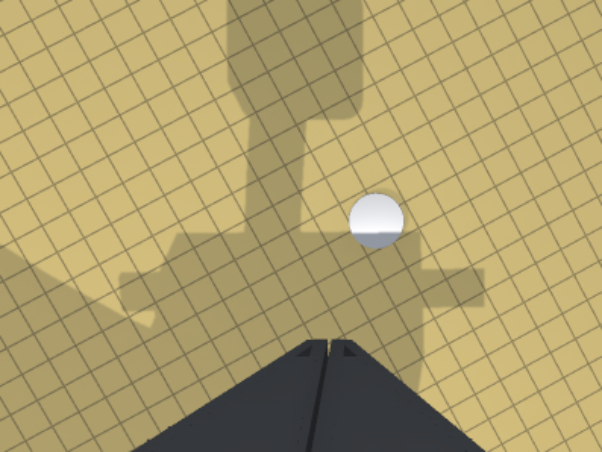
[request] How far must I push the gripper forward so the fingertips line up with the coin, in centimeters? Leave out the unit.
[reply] 11.2
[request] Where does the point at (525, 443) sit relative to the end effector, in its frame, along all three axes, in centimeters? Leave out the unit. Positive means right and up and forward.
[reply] [6.3, -10.3, 7.5]
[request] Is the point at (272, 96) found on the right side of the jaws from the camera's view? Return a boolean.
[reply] False
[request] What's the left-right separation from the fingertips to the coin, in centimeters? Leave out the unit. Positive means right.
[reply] 0.8
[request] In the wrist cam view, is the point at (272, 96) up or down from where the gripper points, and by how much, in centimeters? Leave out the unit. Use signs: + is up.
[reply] 1.0
